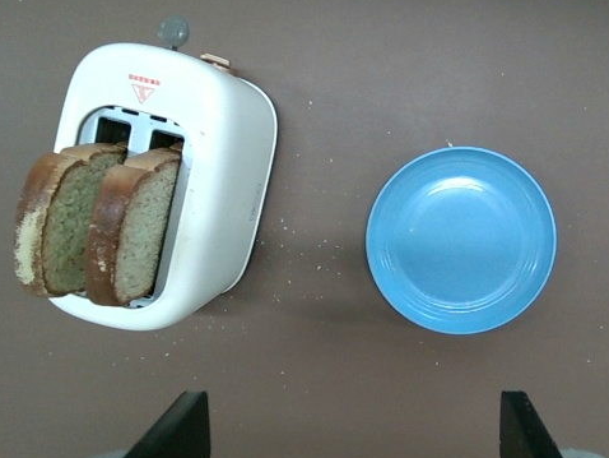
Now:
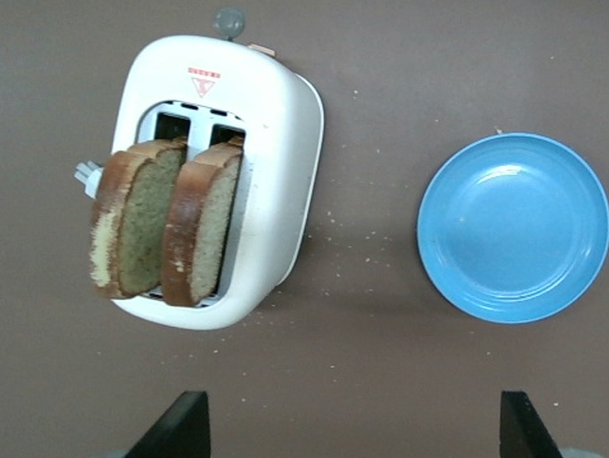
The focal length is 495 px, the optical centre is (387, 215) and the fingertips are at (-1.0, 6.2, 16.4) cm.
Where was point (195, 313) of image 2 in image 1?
[130, 313]
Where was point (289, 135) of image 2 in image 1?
[228, 143]
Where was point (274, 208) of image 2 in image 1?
[210, 213]
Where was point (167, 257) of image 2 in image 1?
[90, 256]
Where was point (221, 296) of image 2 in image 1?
[155, 297]
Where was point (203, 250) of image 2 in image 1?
[131, 251]
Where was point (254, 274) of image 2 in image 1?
[189, 277]
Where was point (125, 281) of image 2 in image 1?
[52, 279]
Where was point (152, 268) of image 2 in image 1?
[86, 268]
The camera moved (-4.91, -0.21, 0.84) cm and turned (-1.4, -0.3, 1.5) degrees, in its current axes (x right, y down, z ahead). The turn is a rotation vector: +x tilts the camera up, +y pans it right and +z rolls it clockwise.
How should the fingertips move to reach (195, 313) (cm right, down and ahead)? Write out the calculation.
Match in image 1: (130, 313)
Lens distortion: small
Without the rotation = (130, 313) rotated by (1.4, 0.3, -1.5) degrees = (137, 307)
Disparity in x = 137 - 195 = -58 px
Pixels from centre = 137 - 387 = -250 px
Depth = (focal length · move right - pixels from centre · move ahead) / disparity = (495 · (-4.91) - (-250) · 0.84) / (-58) = (-2430.45 - (-210)) / (-58) = -2220.45 / (-58) = 38.3 cm
Right of the camera = (x - centre x) · depth / focal length = (195 - 387) · 38.3 / 495 = -14.9 cm
Down from the camera = (y - centre y) · depth / focal length = (313 - 215) · 38.3 / 495 = 7.6 cm
Offset = (right, down, depth) - fingertips = (-14.9, 7.6, 38.3) - (-1.0, 6.2, 16.4) = (-13.9, 1.4, 21.9) cm
Between the fingers? no
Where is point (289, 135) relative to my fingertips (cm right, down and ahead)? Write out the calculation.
Match in image 1: (228, 143)
Lens distortion: small
Without the rotation = (228, 143) rotated by (1.4, 0.3, -1.5) degrees = (228, 135)
Disparity in x = 228 - 289 = -61 px
Pixels from centre = 228 - 387 = -159 px
Depth = (focal length · move right - pixels from centre · move ahead) / disparity = (495 · (-4.91) - (-159) · 0.84) / (-61) = (-2430.45 - (-133.56)) / (-61) = -2296.89 / (-61) = 37.7 cm
Right of the camera = (x - centre x) · depth / focal length = (289 - 387) · 37.7 / 495 = -7.5 cm
Down from the camera = (y - centre y) · depth / focal length = (135 - 215) · 37.7 / 495 = -6.1 cm
Offset = (right, down, depth) - fingertips = (-7.5, -6.1, 37.7) - (-1.0, 6.2, 16.4) = (-6.5, -12.3, 21.3) cm
Between the fingers? no
